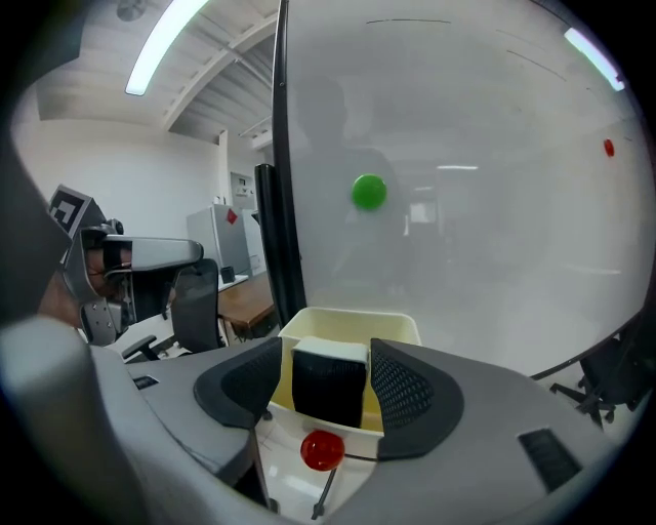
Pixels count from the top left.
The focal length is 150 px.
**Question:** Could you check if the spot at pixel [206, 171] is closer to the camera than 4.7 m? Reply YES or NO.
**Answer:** YES

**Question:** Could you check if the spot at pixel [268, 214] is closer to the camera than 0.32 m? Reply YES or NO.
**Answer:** YES

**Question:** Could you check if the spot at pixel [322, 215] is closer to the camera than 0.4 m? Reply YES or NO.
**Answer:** YES

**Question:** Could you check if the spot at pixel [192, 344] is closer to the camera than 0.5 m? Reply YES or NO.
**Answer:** NO

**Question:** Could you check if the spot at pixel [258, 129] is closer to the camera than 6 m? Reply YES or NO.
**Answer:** YES

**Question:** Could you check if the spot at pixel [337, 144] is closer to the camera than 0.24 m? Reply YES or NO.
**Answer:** YES

